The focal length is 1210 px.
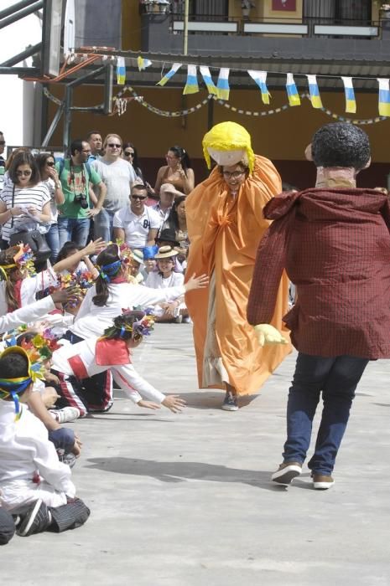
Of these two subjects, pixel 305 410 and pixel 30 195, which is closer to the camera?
pixel 305 410

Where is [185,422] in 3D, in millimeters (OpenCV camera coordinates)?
(-56, 790, 7398)

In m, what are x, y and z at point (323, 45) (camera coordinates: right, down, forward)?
(2.70, -5.22, 25.56)

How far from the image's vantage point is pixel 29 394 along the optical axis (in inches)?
197

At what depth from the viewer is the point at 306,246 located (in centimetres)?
557

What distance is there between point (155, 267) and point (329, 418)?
8.48 meters

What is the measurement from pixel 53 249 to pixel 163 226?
2.61 metres

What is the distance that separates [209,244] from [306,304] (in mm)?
2674

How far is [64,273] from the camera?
9.02 m

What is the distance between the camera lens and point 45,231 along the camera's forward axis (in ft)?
39.5

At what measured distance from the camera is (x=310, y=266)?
219 inches

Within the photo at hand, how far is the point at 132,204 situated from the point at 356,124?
11080mm

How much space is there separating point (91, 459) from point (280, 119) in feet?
66.2

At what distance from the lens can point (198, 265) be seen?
8.23m

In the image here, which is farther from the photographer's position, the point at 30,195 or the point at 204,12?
the point at 204,12

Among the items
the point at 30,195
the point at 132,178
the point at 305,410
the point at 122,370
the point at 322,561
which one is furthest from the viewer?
the point at 132,178

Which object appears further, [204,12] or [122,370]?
[204,12]

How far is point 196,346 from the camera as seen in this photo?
8.22 m

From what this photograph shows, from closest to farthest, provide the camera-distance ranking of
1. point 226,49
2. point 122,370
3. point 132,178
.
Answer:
point 122,370 < point 132,178 < point 226,49

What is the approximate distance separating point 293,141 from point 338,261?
67.8 feet

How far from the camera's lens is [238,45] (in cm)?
2541

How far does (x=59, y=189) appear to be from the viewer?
12.4 metres

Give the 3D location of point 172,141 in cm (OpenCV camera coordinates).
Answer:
(-48, -320, 2564)
